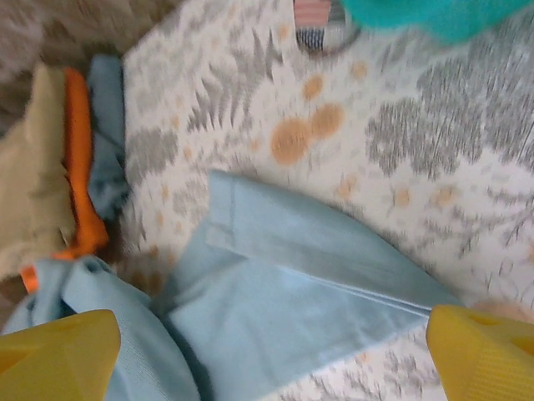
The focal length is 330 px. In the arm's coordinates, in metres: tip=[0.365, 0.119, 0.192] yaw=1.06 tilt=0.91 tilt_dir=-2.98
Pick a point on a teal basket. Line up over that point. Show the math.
Teal basket: pixel (453, 21)
Where the gripper would land: (419, 294)
Offset right in the image ≈ 0.045 m
Offset up in the image ≈ 0.166 m
Image right, in the arm's axes = (cos(yaw), sin(yaw)) = (cos(1.06), sin(1.06)) = (0.489, 0.872)
Image up, in the arm's axes = (-sin(yaw), cos(yaw)) = (-0.872, 0.489)
Move = offset right × image right + offset up × image up = 0.045 × (0.489, 0.872) + 0.166 × (-0.872, 0.489) = (-0.123, 0.120) m
Target = tip + move = (0.365, 0.119) + (-0.123, 0.120) = (0.242, 0.239) m
Distance to move = √((-0.123)² + 0.120²) = 0.172 m
Lined up before the move (within 0.02 m)? 0.172 ≥ 0.02, so no
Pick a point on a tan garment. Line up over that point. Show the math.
Tan garment: pixel (37, 227)
Where the gripper would land: (419, 294)
Offset right in the image ≈ -0.414 m
Offset up in the image ≈ 0.074 m
Image right, in the arm's axes = (cos(yaw), sin(yaw)) = (cos(1.06), sin(1.06)) = (0.489, 0.872)
Image up, in the arm's axes = (-sin(yaw), cos(yaw)) = (-0.872, 0.489)
Move = offset right × image right + offset up × image up = -0.414 × (0.489, 0.872) + 0.074 × (-0.872, 0.489) = (-0.267, -0.325) m
Target = tip + move = (0.365, 0.119) + (-0.267, -0.325) = (0.098, -0.206) m
Distance to move = √((-0.267)² + (-0.325)²) = 0.421 m
Lined up before the move (within 0.02 m)? 0.421 ≥ 0.02, so no
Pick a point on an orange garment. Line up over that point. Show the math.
Orange garment: pixel (92, 237)
Where the gripper would land: (419, 294)
Offset right in the image ≈ -0.396 m
Offset up in the image ≈ 0.066 m
Image right, in the arm's axes = (cos(yaw), sin(yaw)) = (cos(1.06), sin(1.06)) = (0.489, 0.872)
Image up, in the arm's axes = (-sin(yaw), cos(yaw)) = (-0.872, 0.489)
Move = offset right × image right + offset up × image up = -0.396 × (0.489, 0.872) + 0.066 × (-0.872, 0.489) = (-0.251, -0.313) m
Target = tip + move = (0.365, 0.119) + (-0.251, -0.313) = (0.114, -0.194) m
Distance to move = √((-0.251)² + (-0.313)²) = 0.401 m
Lined up before the move (within 0.02 m)? 0.401 ≥ 0.02, so no
